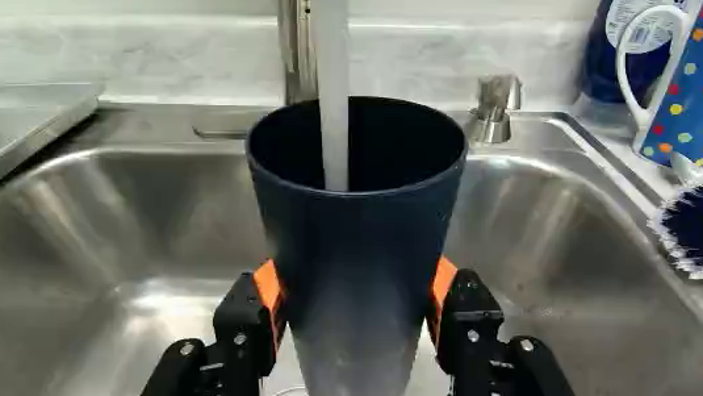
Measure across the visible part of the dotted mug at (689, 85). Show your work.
Physical span ≈ 13.2 cm
Opposite edges: (689, 4), (689, 158)
Apparent span = 158 − 4 = 154 px
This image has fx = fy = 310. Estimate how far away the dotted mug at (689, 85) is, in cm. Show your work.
Depth = focal length × physical span / apparent span = 310 × 13.2 / 154 = 26.6 cm
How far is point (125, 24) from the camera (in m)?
0.357
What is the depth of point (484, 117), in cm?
32.7
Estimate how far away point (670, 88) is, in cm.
27.0
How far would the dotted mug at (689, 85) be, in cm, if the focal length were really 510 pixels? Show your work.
Depth = focal length × physical span / apparent span = 510 × 13.2 / 154 = 43.7 cm
